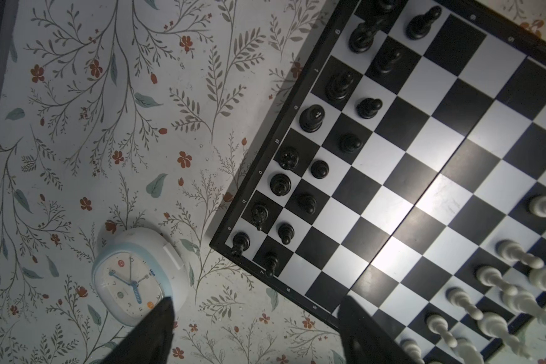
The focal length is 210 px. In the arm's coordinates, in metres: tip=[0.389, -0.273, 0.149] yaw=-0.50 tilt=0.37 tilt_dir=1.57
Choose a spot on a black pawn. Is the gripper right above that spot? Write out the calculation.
Black pawn: at (419, 26)
Spot straight below the gripper: (275, 224)
Gap right in the image ~ 0.107 m
Gap up in the image ~ 0.153 m
Image right, in the arm's axes = (cos(yaw), sin(yaw)) = (cos(-0.50), sin(-0.50)) = (0.878, -0.479)
Image up, in the arm's axes = (-sin(yaw), cos(yaw)) = (0.479, 0.878)
Move = gap right * image right + gap up * image up = 0.107 * (0.878, -0.479) + 0.153 * (0.479, 0.878) = (0.167, 0.083) m
Goal = tip + move = (0.389, -0.273) + (0.167, 0.083) = (0.556, -0.190) m
Distance to move = sqrt(0.167**2 + 0.083**2) = 0.186 m
Lined up (within 0.02 m)? 0.186 >= 0.02, so no
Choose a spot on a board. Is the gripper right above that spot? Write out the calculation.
Board: at (421, 200)
Spot straight below the gripper: (275, 224)
Gap right in the image ~ 0.128 m
Gap up in the image ~ 0.027 m
Image right, in the arm's axes = (cos(yaw), sin(yaw)) = (cos(-0.50), sin(-0.50)) = (0.878, -0.479)
Image up, in the arm's axes = (-sin(yaw), cos(yaw)) = (0.479, 0.878)
Move = gap right * image right + gap up * image up = 0.128 * (0.878, -0.479) + 0.027 * (0.479, 0.878) = (0.125, -0.038) m
Goal = tip + move = (0.389, -0.273) + (0.125, -0.038) = (0.514, -0.311) m
Distance to move = sqrt(0.125**2 + (-0.038)**2) = 0.131 m
Lined up (within 0.02 m)? 0.131 >= 0.02, so no
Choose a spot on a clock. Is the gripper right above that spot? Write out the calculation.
Clock: at (140, 274)
Spot straight below the gripper: (275, 224)
Gap right in the image ~ -0.146 m
Gap up in the image ~ -0.057 m
Image right, in the arm's axes = (cos(yaw), sin(yaw)) = (cos(-0.50), sin(-0.50)) = (0.878, -0.479)
Image up, in the arm's axes = (-sin(yaw), cos(yaw)) = (0.479, 0.878)
Move = gap right * image right + gap up * image up = -0.146 * (0.878, -0.479) + (-0.057) * (0.479, 0.878) = (-0.155, 0.020) m
Goal = tip + move = (0.389, -0.273) + (-0.155, 0.020) = (0.234, -0.253) m
Distance to move = sqrt((-0.155)**2 + 0.020**2) = 0.156 m
Lined up (within 0.02 m)? 0.156 >= 0.02, so no
